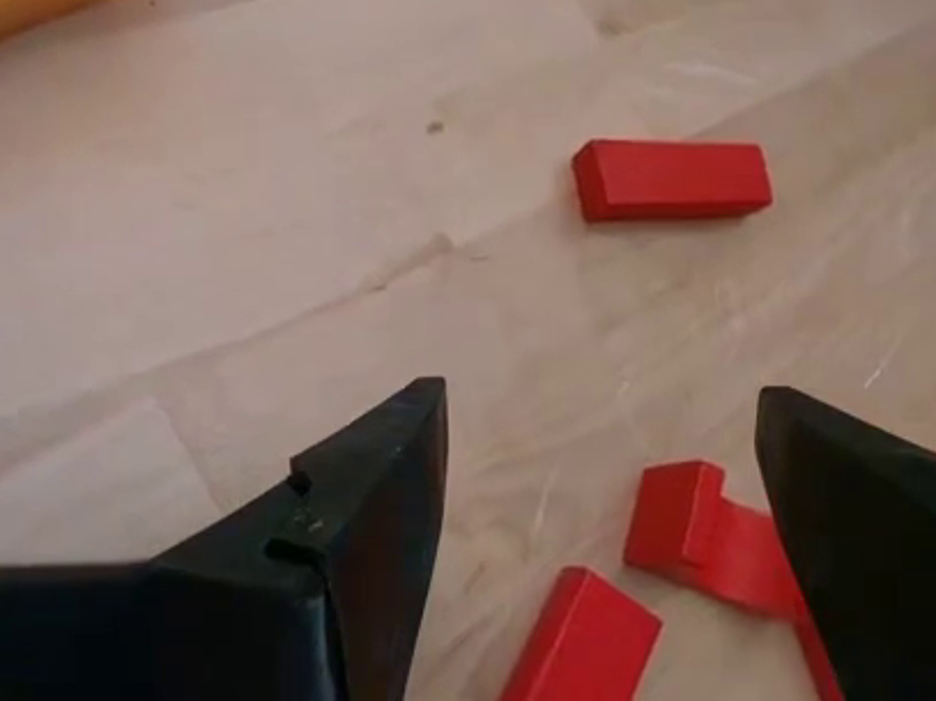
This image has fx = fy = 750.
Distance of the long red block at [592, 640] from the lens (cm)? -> I'd estimate 20.2 centimetres.
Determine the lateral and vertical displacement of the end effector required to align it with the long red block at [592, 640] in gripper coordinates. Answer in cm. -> It's 0.4 centimetres right and 10.2 centimetres down in the gripper's frame.
